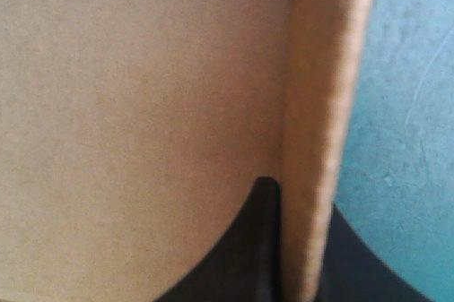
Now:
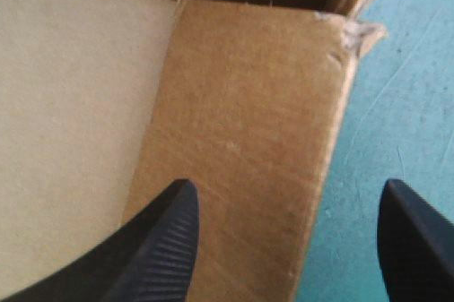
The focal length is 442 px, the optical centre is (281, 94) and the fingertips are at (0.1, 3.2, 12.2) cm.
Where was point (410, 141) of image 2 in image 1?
out of view
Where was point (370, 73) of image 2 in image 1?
[435, 11]
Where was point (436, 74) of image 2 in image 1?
out of view
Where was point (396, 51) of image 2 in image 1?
out of view
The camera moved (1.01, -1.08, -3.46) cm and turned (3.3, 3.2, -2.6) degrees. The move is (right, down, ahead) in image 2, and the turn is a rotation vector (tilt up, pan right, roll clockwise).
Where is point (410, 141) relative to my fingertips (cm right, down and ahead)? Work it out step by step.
Same point in image 1: out of view, so can't triangulate
Depth by eye: about 23.1 cm
Right of the camera = (x - centre x) * depth / focal length = (410 - 281) * 23.1 / 442 = 6.7 cm
Down from the camera = (y - centre y) * depth / focal length = (141 - 94) * 23.1 / 442 = 2.5 cm
From the fingertips = (right, down, depth) - fingertips = (6.7, 2.5, 23.1) - (0.1, 3.2, 12.2) = (6.6, -0.7, 10.9) cm
Would the fingertips close on that exact spot? no
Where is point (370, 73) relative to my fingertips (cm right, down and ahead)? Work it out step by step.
Same point in image 1: (435, 11)
Lens distortion: small
Corrected for the turn = (435, 11) rotated by (-3.3, -3.2, 2.6) degrees = (410, 45)
Disparity in x = 410 - 370 = 40 px
Pixels from centre = 410 - 281 = 129 px
Depth = (focal length * move right - pixels from centre * move ahead) / disparity = (442 * 1.01 - 129 * (-3.46)) / 40 = (446.42 - (-446.34)) / 40 = 892.76 / 40 = 22.3 cm
Right of the camera = (x - centre x) * depth / focal length = (370 - 281) * 22.3 / 442 = 4.5 cm
Down from the camera = (y - centre y) * depth / focal length = (73 - 94) * 22.3 / 442 = -1.1 cm
From the fingertips = (right, down, depth) - fingertips = (4.5, -1.1, 22.3) - (0.1, 3.2, 12.2) = (4.4, -4.3, 10.1) cm
Would the fingertips close on that exact spot? no
